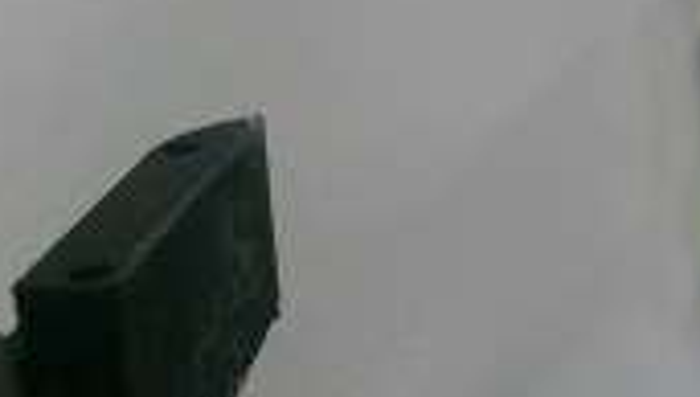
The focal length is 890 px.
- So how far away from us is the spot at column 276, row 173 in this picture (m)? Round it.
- 0.21 m.
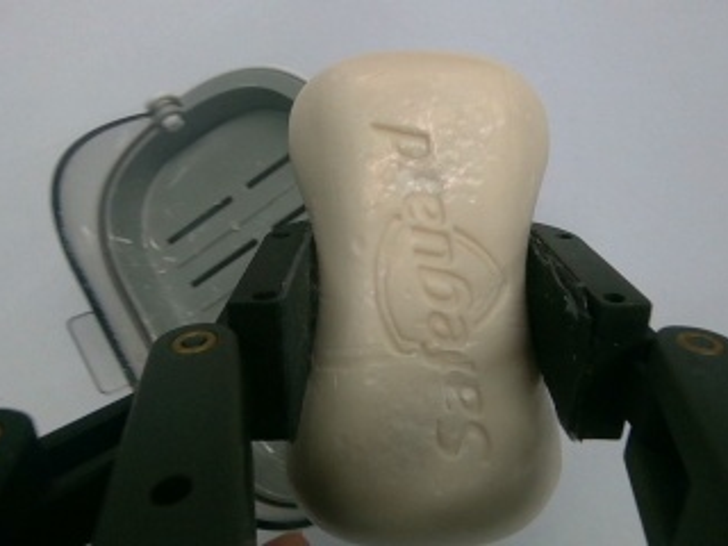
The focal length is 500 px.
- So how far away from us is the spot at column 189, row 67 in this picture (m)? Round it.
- 0.20 m.
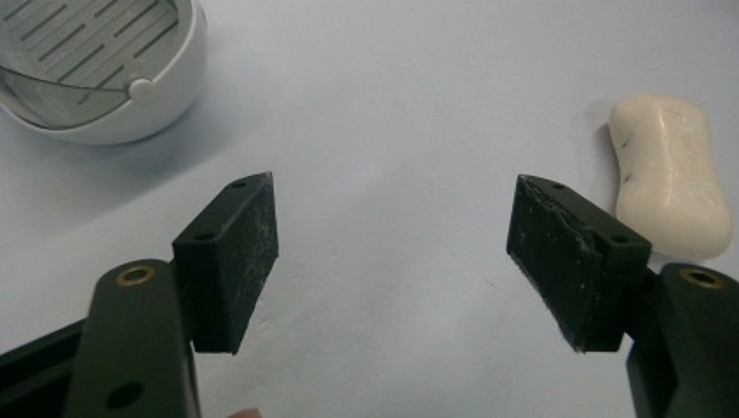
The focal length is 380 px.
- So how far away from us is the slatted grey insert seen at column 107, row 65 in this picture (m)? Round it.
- 0.17 m.
